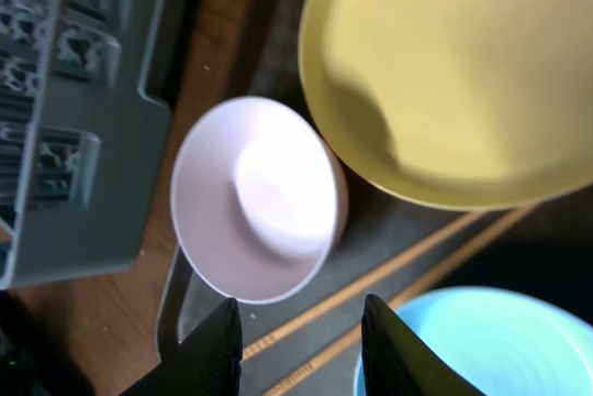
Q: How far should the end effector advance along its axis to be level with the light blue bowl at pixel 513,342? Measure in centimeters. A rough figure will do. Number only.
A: 6
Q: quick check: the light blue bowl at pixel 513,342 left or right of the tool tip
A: right
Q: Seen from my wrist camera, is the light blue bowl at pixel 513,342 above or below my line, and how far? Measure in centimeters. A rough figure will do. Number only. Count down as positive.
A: +7
